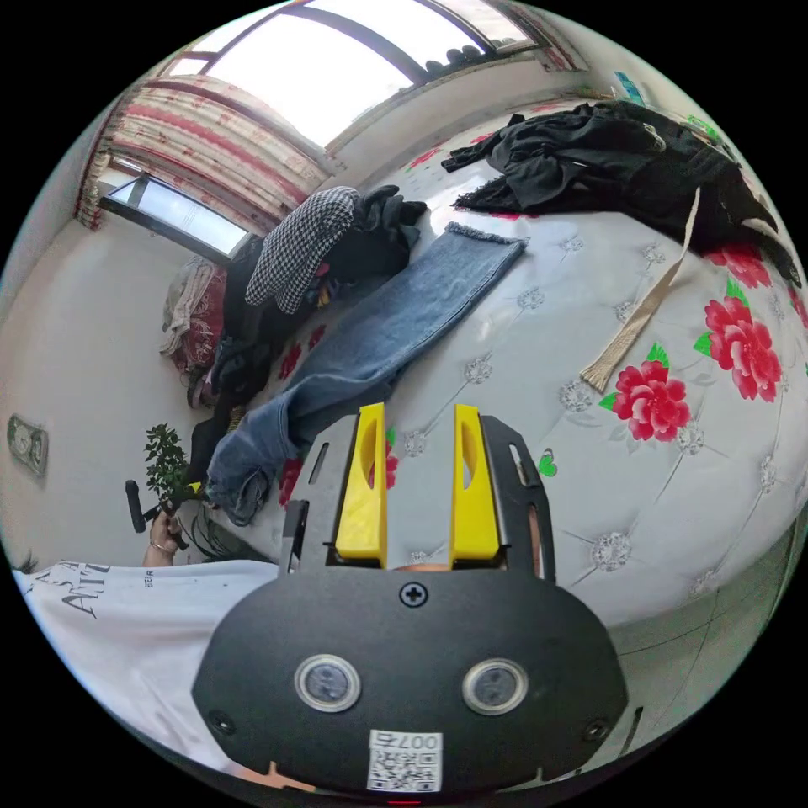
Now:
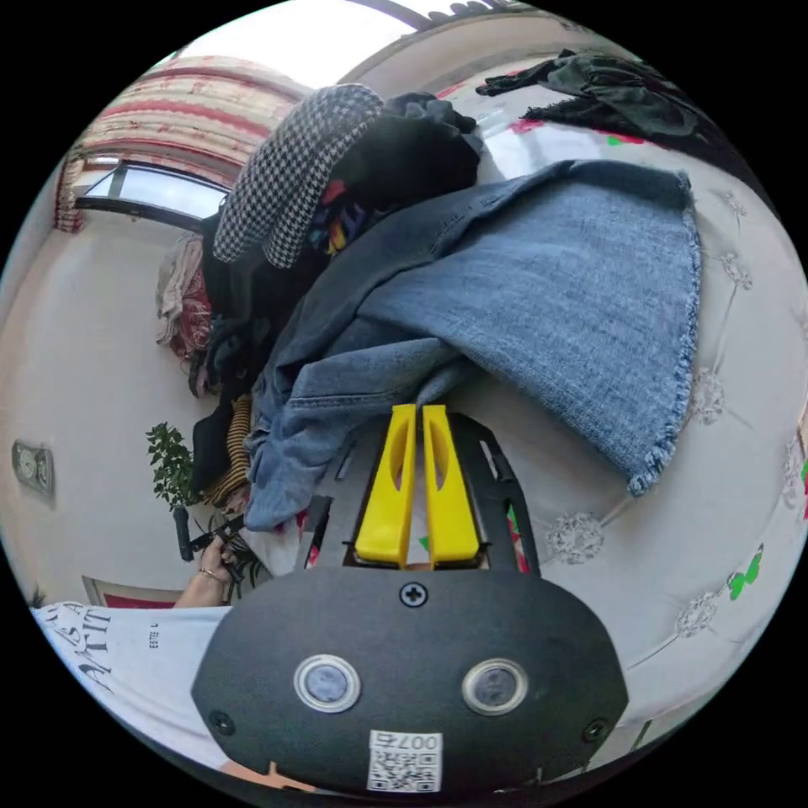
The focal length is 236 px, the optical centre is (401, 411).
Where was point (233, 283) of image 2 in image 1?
[247, 315]
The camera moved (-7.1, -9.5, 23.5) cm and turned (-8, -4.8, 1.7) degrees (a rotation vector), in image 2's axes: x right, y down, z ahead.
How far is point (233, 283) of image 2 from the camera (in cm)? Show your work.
Match in image 1: (247, 315)
Lens distortion: too large to triangulate
Depth ~ 51.5 cm
